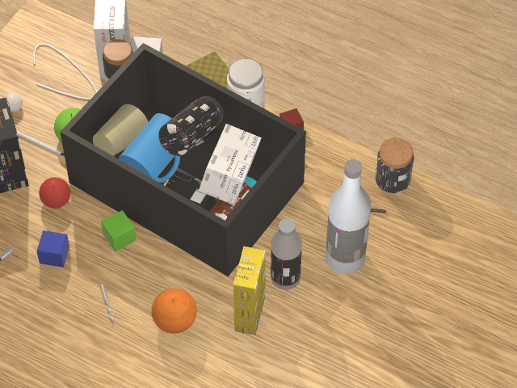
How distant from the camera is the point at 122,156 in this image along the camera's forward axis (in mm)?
2920

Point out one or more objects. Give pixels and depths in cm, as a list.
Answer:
- bottle (286,256): 280.1 cm
- cup (120,129): 296.2 cm

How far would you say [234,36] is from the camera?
13.461 feet

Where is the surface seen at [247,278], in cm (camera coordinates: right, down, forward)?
(-1.9, 14.8, 271.7)

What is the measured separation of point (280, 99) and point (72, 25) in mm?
860

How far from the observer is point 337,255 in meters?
2.87

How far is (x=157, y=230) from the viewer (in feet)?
9.68

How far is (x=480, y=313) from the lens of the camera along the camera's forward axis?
287.2 cm

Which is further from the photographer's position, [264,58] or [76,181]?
[264,58]

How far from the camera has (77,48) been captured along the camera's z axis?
3226 millimetres

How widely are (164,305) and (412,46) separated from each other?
1530mm

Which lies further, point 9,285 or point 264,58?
point 264,58

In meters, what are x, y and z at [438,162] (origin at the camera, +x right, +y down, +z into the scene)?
(0.451, -0.080, 3.875)

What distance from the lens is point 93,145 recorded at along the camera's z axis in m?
2.88

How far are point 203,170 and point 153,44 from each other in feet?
0.99

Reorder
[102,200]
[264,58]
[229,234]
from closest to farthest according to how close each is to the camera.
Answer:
[229,234]
[102,200]
[264,58]

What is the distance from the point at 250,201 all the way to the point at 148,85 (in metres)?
0.42

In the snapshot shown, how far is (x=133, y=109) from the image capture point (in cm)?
299.2
